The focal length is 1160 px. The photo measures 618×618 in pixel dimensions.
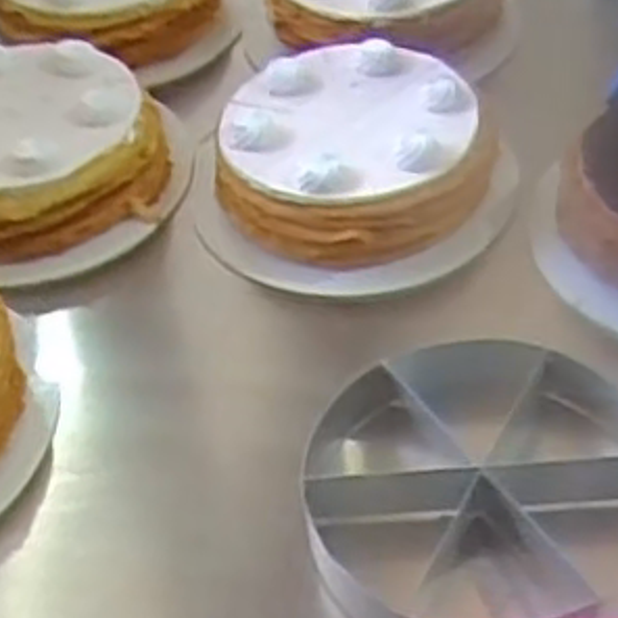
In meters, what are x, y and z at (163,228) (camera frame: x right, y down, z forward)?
(-0.096, -0.053, 0.780)

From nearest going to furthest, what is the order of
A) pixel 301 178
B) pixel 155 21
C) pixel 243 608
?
pixel 243 608
pixel 301 178
pixel 155 21

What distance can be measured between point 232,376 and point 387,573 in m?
0.161

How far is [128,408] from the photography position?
667mm

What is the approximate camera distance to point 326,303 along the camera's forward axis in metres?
0.711

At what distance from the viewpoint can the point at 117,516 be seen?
2.003 ft

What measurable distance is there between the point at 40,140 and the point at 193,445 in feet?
0.754

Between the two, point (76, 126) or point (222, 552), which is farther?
point (76, 126)

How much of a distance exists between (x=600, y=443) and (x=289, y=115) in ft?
0.959

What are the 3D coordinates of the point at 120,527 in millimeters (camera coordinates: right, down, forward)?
(-96, 111, 605)

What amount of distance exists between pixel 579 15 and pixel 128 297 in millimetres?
467

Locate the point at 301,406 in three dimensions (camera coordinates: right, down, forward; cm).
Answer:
(-0.4, 5.5, 66.3)

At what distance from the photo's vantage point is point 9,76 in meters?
0.802

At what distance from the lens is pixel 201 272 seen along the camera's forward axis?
0.744 metres

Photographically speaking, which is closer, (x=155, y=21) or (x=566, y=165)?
(x=566, y=165)

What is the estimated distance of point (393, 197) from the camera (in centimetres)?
68.9

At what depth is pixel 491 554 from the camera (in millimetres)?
568

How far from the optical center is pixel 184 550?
598 millimetres

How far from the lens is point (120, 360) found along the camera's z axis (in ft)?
2.273

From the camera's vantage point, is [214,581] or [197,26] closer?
[214,581]

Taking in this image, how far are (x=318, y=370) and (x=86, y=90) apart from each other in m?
0.261

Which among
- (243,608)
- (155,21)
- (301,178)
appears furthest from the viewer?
(155,21)

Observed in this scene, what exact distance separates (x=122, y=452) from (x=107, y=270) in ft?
0.533
